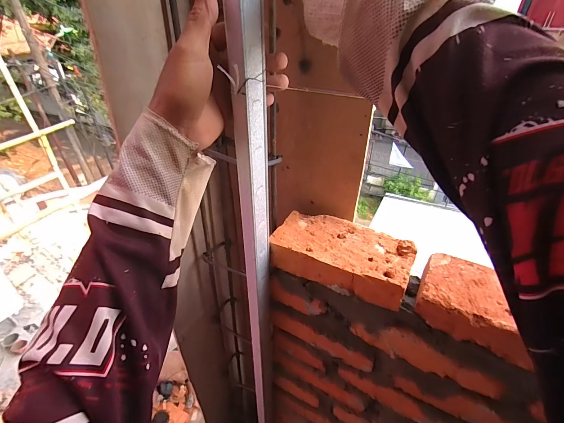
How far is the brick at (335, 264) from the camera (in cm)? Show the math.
Edge pixels: (270, 235), (409, 281)
Real size ~ 21.9 cm
Apparent size = sqrt((409 - 270)**2 + (281 - 235)**2) = 146 px
Focal length ~ 290 px
Depth = focal length * real size / apparent size = 290 * 21.9 / 146 = 43.5 cm
